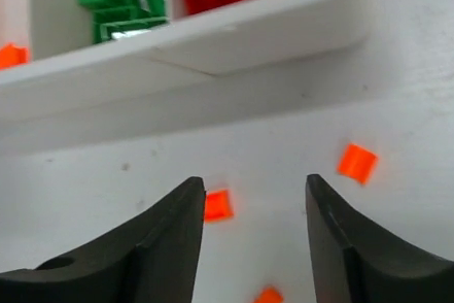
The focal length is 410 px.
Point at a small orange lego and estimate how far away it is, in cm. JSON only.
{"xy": [359, 162], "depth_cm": 20.5}
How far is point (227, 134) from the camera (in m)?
0.24
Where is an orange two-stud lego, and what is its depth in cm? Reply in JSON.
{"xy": [217, 203], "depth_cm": 23.1}
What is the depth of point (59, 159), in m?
0.29
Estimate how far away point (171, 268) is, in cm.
9.7
